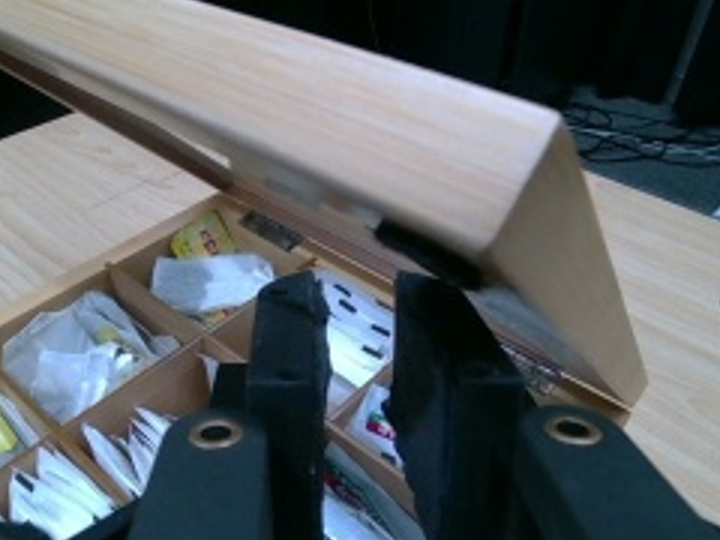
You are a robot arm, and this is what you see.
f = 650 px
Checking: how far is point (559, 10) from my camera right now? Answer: 83.8 inches.
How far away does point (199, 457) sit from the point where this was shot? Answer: 2.6 inches.
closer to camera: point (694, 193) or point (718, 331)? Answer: Point (718, 331).
